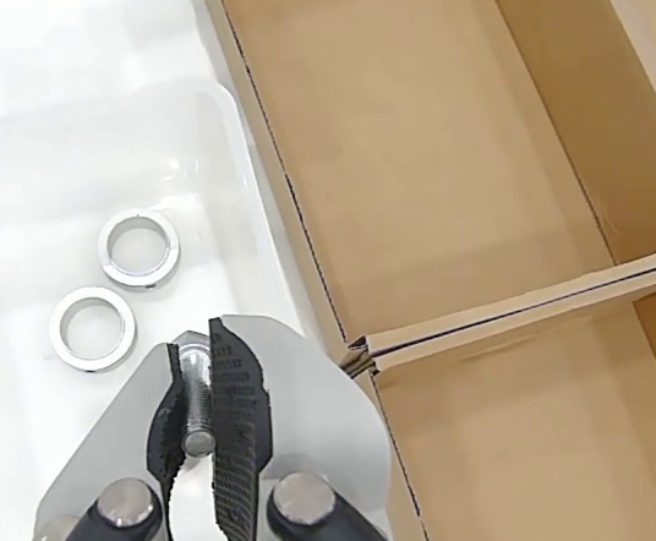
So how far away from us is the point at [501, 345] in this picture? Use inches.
approx. 14.7 inches
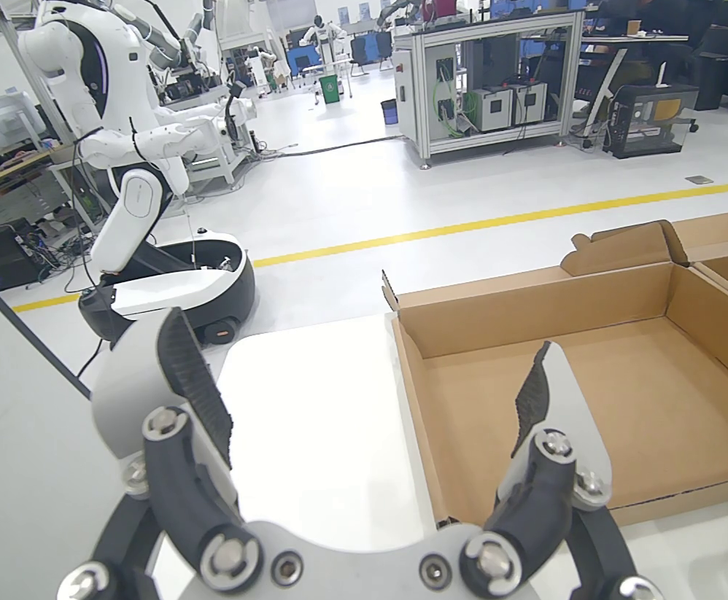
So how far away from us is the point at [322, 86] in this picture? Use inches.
approx. 219.8 inches
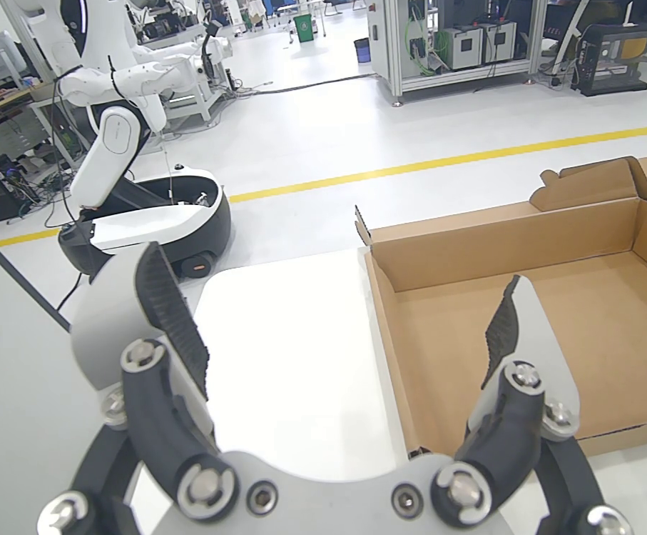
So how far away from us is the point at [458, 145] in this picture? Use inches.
approx. 82.3 inches
